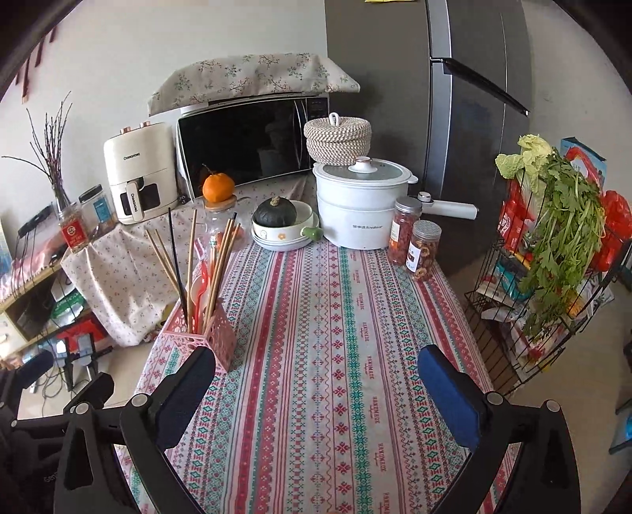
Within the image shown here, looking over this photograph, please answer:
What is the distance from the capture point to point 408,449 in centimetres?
24.0

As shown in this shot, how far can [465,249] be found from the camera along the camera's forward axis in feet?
2.950

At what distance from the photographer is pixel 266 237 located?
1.809 ft

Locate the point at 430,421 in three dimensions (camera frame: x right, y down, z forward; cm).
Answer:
(15.4, 19.5, 26.4)

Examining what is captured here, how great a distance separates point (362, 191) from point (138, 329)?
78.6 cm

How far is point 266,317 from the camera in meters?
0.433

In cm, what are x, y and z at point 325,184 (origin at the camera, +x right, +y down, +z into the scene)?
(1.6, -20.2, 50.1)

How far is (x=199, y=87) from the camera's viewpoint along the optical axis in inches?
15.94

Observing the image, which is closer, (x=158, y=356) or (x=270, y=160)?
(x=158, y=356)

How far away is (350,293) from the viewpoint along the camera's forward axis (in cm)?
47.3

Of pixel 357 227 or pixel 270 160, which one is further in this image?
pixel 270 160

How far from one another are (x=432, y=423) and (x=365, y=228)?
40.3 centimetres

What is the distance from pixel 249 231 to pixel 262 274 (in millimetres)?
182

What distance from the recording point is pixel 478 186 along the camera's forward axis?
2.280 ft

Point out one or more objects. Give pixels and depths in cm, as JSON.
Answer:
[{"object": "basket", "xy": [205, 340], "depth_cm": 28.6}]

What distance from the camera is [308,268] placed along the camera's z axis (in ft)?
1.764

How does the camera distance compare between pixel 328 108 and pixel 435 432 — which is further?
pixel 328 108

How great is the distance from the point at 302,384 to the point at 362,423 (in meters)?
0.105
